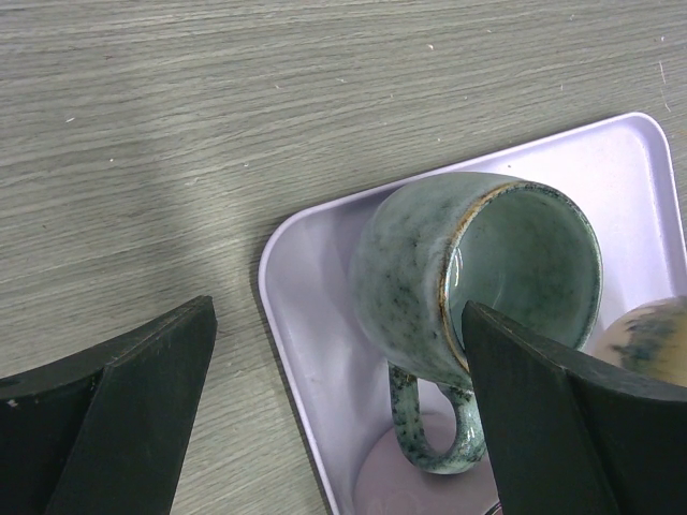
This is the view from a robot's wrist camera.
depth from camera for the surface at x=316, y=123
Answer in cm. 21.6 cm
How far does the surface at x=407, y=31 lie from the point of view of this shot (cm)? 23.3 cm
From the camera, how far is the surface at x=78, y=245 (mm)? 179 mm
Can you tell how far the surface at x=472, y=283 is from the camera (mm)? 228 mm
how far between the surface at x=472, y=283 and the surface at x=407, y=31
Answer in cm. 14.5 cm
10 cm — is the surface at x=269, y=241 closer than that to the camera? no
